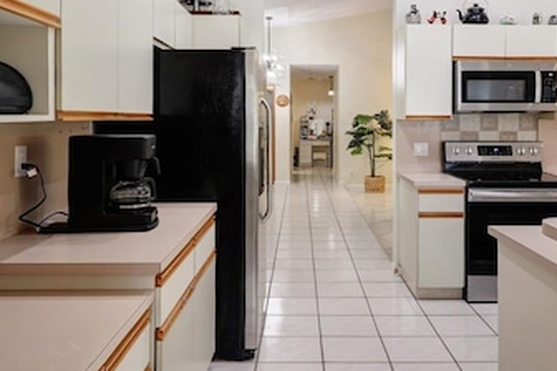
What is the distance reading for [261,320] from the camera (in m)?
3.82

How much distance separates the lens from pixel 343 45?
12.0 metres

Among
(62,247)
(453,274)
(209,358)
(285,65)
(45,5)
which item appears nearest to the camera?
(45,5)

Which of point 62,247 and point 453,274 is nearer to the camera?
point 62,247

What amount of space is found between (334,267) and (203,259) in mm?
2995

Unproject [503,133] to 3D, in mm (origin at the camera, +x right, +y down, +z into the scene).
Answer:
(1828, -422, 5055)

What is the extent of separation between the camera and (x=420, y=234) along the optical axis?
4.51 meters

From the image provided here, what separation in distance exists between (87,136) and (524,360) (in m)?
1.85

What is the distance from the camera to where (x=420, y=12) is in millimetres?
5114

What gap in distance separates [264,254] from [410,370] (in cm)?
115

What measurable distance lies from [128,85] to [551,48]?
341 centimetres

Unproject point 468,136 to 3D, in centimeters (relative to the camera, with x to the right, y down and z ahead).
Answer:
(155, -40, 508)

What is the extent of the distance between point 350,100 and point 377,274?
6986 millimetres

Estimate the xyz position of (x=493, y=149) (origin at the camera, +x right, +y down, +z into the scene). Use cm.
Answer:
(173, -28, 500)

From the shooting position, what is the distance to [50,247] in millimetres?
2150

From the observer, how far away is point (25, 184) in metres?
2.48

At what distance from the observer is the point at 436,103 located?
15.8 ft

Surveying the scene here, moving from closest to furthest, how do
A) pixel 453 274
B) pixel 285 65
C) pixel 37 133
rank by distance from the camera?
pixel 37 133 < pixel 453 274 < pixel 285 65

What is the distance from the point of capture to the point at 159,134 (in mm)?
3324

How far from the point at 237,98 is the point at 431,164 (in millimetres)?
2365

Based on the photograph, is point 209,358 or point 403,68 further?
point 403,68

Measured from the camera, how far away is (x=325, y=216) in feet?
28.9

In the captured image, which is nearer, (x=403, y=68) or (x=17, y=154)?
(x=17, y=154)
